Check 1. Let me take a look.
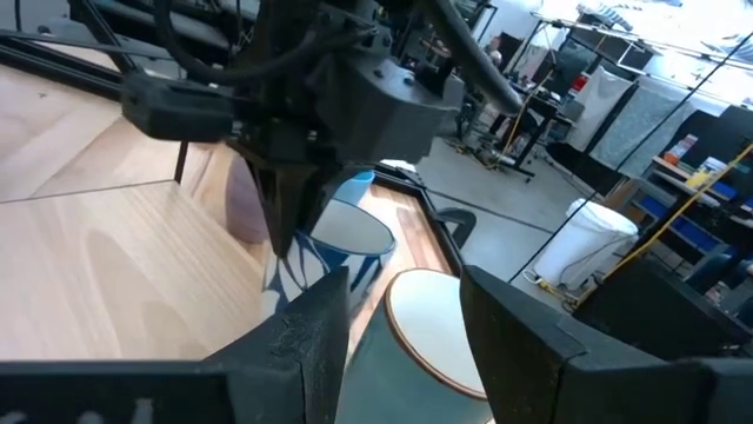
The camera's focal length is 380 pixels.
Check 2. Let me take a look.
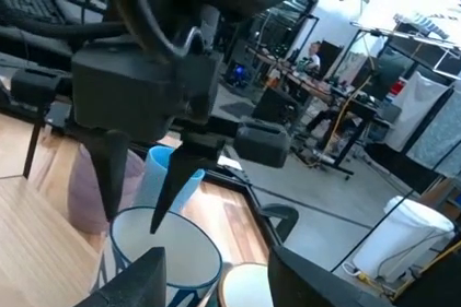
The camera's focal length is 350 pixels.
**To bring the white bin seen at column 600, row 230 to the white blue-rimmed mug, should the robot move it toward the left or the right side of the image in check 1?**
left

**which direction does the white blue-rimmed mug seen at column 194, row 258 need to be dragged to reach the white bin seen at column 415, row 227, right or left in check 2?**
right

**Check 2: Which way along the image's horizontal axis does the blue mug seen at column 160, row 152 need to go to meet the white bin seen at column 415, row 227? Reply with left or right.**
right

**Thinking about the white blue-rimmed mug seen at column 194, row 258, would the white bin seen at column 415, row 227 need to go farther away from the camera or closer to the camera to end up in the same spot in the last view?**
closer

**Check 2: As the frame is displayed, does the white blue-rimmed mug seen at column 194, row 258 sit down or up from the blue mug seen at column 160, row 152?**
down

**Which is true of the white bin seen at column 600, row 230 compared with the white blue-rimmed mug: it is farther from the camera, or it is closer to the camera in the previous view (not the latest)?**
farther

